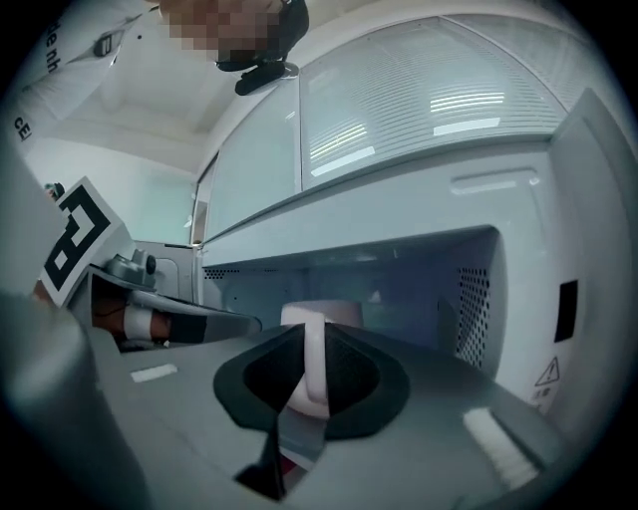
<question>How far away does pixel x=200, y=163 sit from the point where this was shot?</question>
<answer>1.95 meters</answer>
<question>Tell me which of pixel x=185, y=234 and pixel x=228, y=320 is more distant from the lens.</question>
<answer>pixel x=185, y=234</answer>
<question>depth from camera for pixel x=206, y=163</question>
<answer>1.71 meters</answer>
